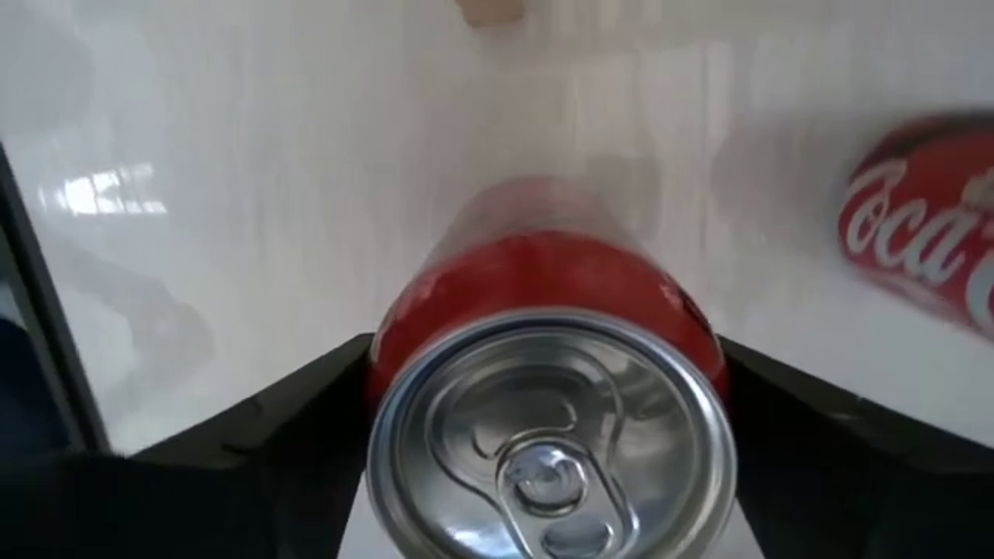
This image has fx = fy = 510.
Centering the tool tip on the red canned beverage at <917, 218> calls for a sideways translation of 10.7 cm to the right.
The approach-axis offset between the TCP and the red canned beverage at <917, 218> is 4.1 cm.
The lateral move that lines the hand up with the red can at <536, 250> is 0.4 cm to the left.
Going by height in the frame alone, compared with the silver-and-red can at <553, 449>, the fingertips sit higher.
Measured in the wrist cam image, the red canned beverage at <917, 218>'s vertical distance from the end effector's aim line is 2.2 cm up.
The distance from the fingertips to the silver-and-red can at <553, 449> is 3.5 cm.
